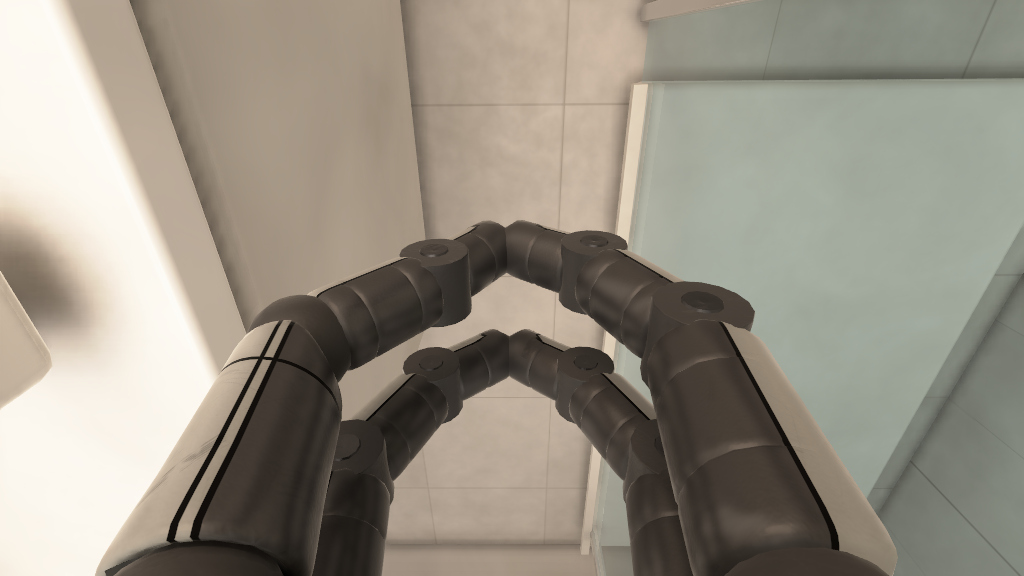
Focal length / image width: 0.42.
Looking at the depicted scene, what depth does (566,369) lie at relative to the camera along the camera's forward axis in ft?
0.404

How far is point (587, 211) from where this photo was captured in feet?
3.817

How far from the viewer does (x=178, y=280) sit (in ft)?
0.873

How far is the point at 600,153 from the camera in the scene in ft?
3.584

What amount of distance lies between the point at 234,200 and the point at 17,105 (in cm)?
15.9

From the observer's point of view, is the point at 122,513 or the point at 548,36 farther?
the point at 548,36

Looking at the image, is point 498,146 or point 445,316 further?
point 498,146

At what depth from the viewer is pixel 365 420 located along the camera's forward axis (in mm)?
106

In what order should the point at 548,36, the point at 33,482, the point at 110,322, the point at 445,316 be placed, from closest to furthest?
1. the point at 445,316
2. the point at 110,322
3. the point at 33,482
4. the point at 548,36

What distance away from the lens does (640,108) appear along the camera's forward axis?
936 millimetres

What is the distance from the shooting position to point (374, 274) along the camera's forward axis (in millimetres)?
92

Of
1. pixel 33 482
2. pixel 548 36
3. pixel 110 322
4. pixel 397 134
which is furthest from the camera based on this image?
pixel 548 36

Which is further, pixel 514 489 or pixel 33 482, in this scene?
pixel 514 489

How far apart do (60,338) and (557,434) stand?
142.6 cm

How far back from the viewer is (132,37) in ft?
0.767

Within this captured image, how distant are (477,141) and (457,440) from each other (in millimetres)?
1022

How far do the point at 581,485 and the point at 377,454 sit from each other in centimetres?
175.3

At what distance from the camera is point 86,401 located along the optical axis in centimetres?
30.5

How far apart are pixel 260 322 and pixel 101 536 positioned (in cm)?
47.5

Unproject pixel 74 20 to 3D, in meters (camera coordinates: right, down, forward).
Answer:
(-0.200, -0.122, 0.203)

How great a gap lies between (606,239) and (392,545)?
2.115m

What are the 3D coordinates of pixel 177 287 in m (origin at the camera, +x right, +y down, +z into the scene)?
(-0.200, 0.000, 0.266)

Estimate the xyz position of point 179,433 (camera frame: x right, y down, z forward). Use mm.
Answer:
(-239, 105, 319)
